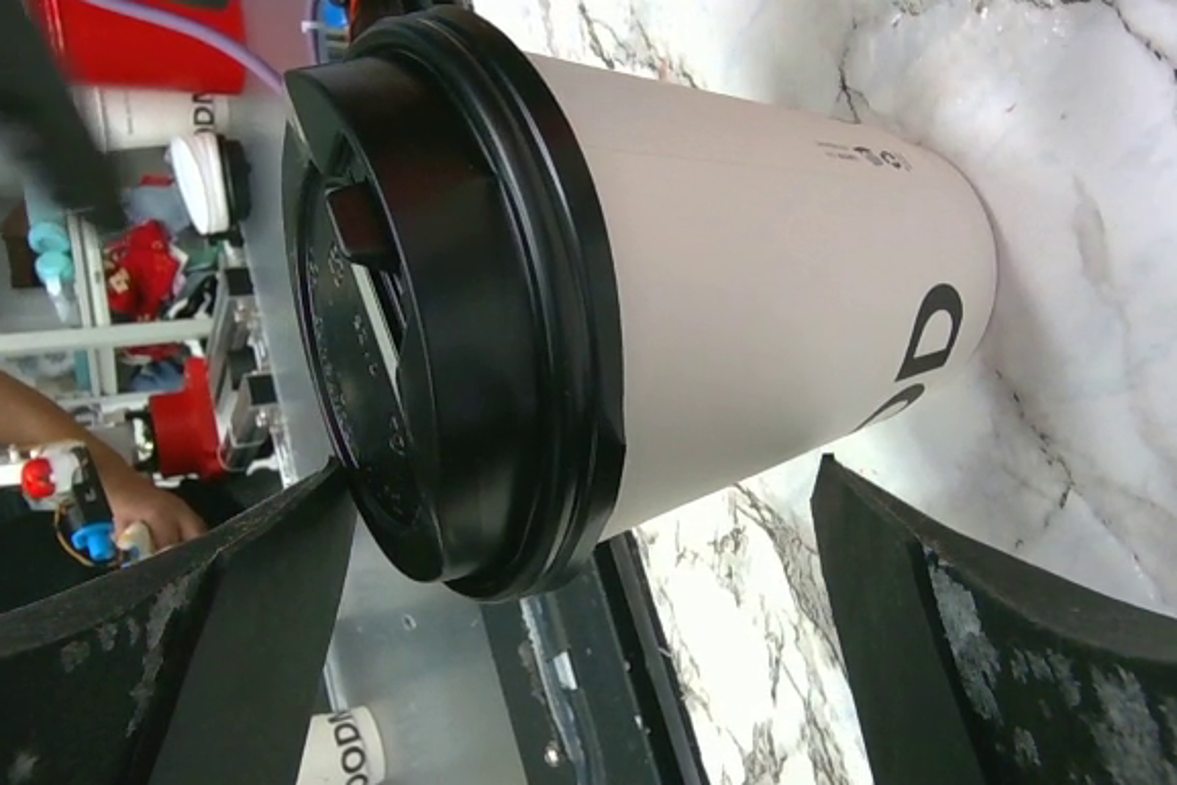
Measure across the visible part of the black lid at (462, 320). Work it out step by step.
True span ~ 8.1 cm
Edge pixels: (400, 18), (519, 593)
Span in pixels = sqrt((519 - 400)**2 + (593 - 18)**2) = 587 px
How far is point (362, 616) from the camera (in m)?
0.625
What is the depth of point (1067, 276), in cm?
15.2
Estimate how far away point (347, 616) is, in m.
0.663
